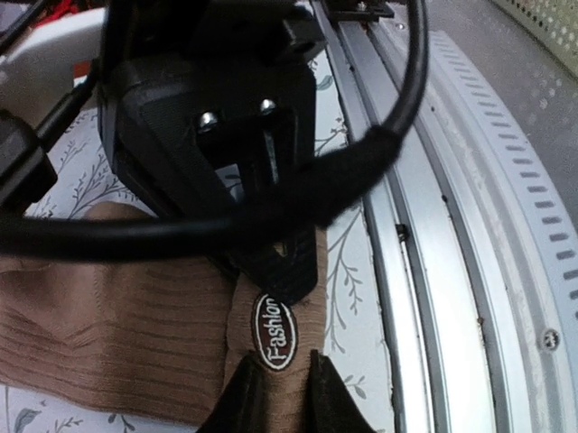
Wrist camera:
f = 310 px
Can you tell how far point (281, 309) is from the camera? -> Point (281, 309) sits 3.8 inches from the camera.
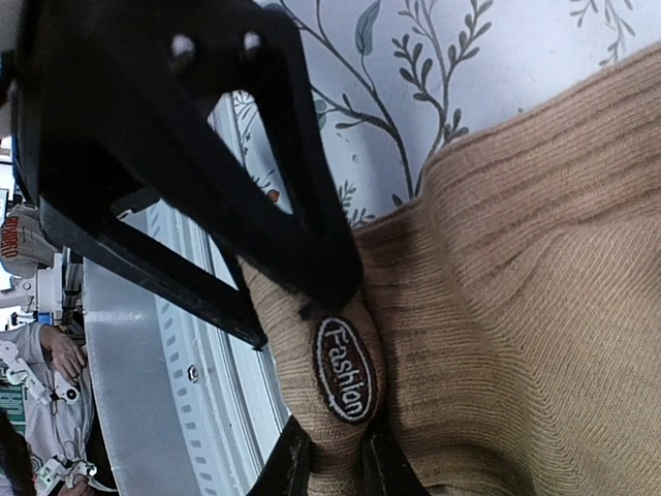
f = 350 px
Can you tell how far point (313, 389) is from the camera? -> Point (313, 389) sits 2.9 inches from the camera.
